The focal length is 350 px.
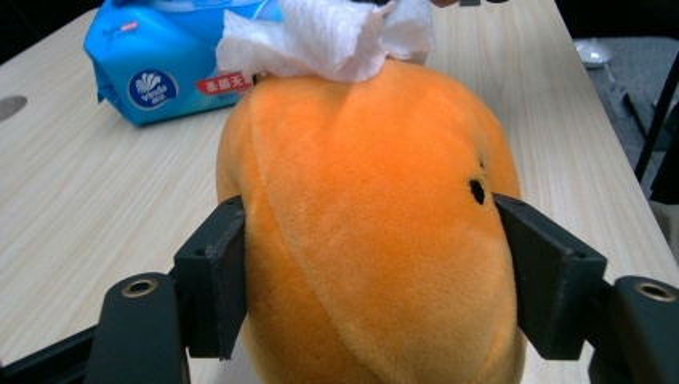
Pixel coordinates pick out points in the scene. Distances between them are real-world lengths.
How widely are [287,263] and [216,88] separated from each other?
0.23 meters

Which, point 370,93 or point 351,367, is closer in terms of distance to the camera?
point 351,367

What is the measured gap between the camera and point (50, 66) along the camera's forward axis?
382 millimetres

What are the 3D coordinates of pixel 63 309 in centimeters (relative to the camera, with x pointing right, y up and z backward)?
(-14.5, -6.2, -18.1)

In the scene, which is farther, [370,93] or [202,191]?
[202,191]

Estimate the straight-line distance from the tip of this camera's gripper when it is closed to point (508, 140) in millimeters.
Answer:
160

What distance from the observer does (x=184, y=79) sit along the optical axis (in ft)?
0.84

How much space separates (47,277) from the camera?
0.20 metres

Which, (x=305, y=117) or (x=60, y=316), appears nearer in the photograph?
(x=305, y=117)

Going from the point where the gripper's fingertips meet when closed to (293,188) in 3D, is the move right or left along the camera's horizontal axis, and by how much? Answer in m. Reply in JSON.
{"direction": "left", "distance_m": 0.020}

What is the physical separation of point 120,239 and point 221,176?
5.65 inches

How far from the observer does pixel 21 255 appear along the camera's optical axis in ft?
0.69

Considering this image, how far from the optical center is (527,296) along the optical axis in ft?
0.26

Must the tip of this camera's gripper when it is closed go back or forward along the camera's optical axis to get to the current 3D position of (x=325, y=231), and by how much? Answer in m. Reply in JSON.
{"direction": "back", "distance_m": 0.038}

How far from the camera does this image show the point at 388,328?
0.07 m

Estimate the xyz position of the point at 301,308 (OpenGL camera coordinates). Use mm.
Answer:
(-8, -24, -73)

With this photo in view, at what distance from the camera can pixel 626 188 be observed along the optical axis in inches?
7.63

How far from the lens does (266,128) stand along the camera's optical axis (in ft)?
0.29

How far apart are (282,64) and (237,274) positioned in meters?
0.06

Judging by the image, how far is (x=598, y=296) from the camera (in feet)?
0.22

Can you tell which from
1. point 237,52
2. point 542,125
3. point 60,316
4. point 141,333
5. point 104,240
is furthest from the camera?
point 542,125

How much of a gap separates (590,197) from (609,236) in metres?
0.03

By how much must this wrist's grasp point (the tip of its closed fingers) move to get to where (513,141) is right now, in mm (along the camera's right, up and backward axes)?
(104, 41, -113)

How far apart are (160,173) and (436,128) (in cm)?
21.6

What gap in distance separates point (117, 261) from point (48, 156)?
14.4cm

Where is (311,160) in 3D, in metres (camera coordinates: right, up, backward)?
(-0.007, 0.007, -0.082)

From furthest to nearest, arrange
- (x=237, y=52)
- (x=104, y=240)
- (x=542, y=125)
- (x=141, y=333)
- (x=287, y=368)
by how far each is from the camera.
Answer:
(x=542, y=125) → (x=104, y=240) → (x=237, y=52) → (x=287, y=368) → (x=141, y=333)
